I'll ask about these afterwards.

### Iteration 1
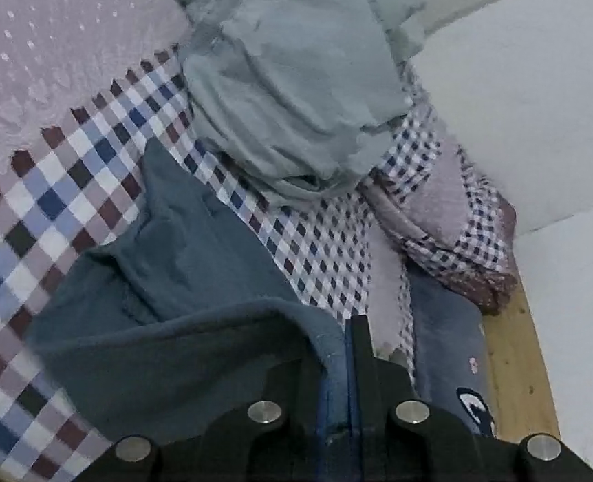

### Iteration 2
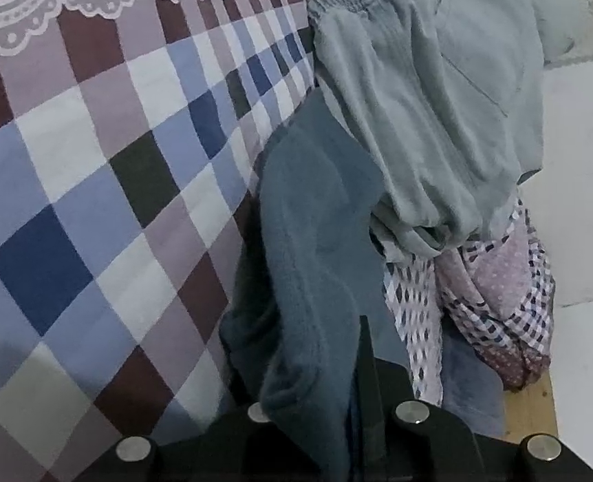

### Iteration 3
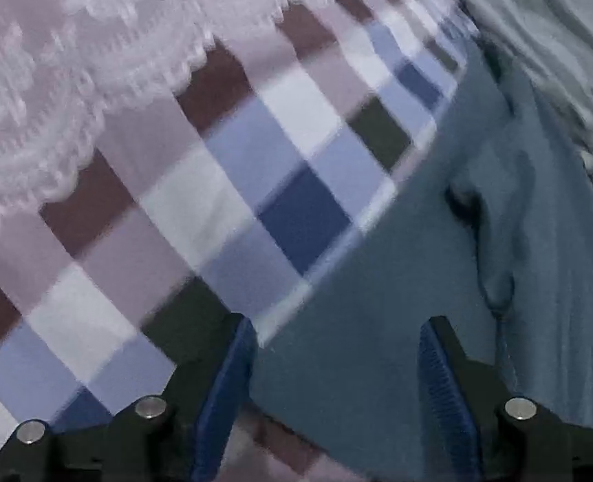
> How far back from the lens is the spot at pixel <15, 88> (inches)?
3 inches
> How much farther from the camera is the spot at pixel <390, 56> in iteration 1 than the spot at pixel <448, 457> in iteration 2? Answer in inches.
27 inches
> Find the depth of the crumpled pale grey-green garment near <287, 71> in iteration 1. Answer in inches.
25 inches
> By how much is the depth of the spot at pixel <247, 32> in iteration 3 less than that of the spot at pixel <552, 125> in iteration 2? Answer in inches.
41 inches
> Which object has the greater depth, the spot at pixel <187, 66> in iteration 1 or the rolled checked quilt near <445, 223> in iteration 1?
the rolled checked quilt near <445, 223> in iteration 1
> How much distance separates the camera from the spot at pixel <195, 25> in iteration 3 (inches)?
4 inches
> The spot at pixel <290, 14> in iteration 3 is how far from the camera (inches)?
5 inches
